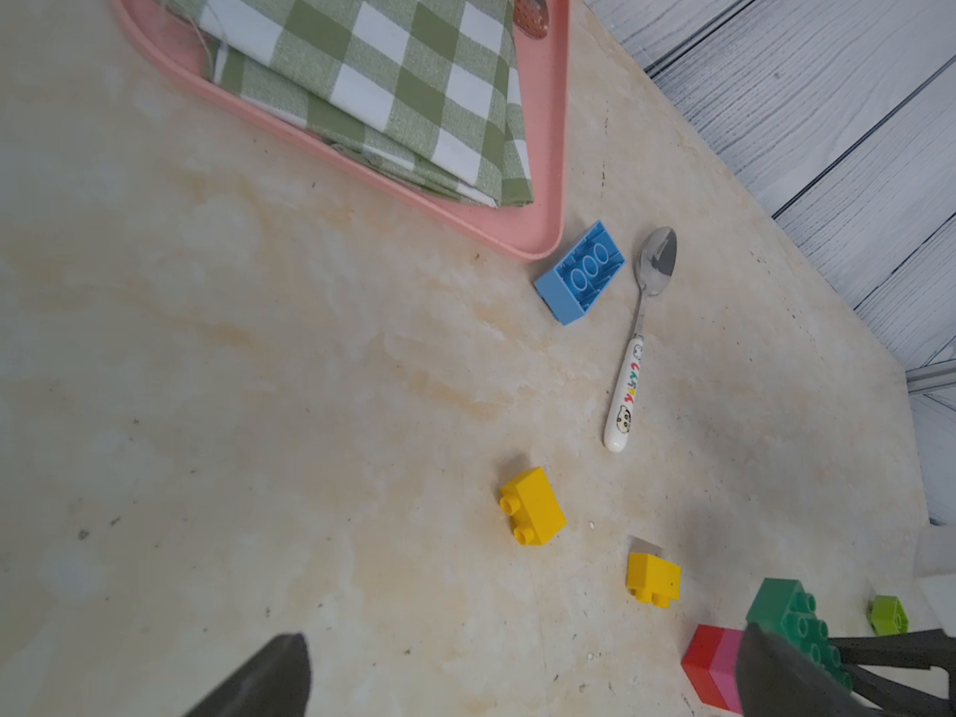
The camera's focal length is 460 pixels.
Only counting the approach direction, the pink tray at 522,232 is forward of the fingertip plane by 9.1 in.
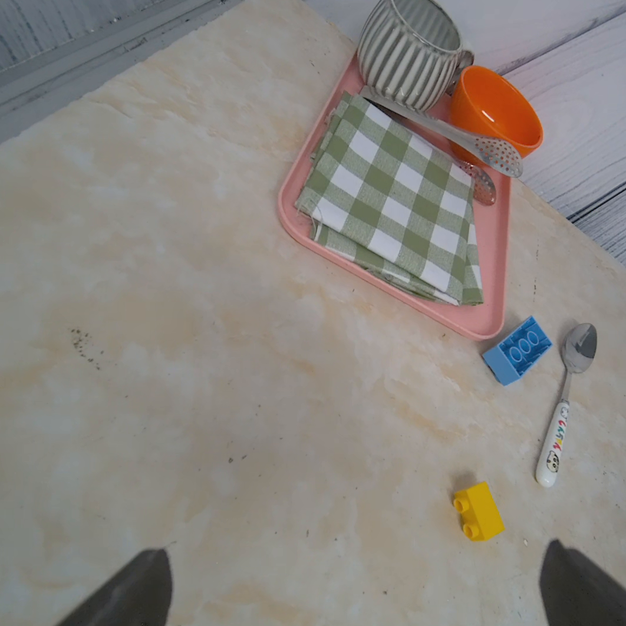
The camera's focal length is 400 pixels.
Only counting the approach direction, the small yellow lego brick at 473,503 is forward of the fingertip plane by 5.1 in.
